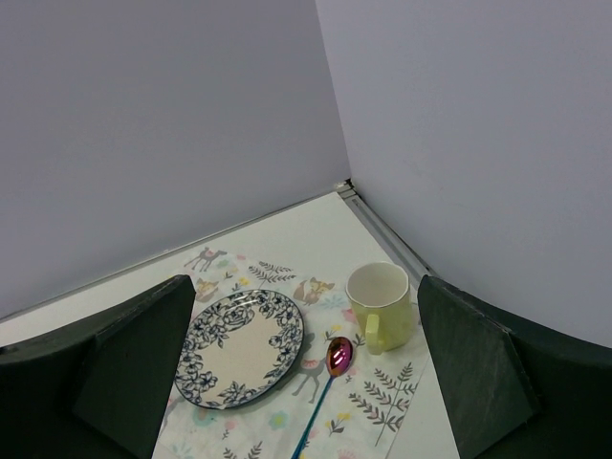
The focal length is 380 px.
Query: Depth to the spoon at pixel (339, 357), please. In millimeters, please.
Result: Seen from the camera, the spoon at pixel (339, 357) lies at a depth of 523 millimetres.
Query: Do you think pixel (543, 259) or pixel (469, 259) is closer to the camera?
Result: Of pixel (469, 259) and pixel (543, 259), the one nearer the lens is pixel (543, 259).
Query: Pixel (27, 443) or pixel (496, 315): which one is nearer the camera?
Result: In the depth comparison of pixel (27, 443) and pixel (496, 315), the closer one is pixel (27, 443).
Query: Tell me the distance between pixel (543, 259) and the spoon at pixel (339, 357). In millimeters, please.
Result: distance from pixel (543, 259) to the spoon at pixel (339, 357) is roughly 281 millimetres
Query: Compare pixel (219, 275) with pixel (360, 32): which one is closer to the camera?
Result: Between pixel (219, 275) and pixel (360, 32), the one closer to the camera is pixel (360, 32).
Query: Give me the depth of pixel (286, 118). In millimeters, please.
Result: From the viewpoint of this photo, pixel (286, 118) is 815 millimetres away.
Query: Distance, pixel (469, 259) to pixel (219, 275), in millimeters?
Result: Measured point to point, pixel (469, 259) and pixel (219, 275) are 467 millimetres apart.
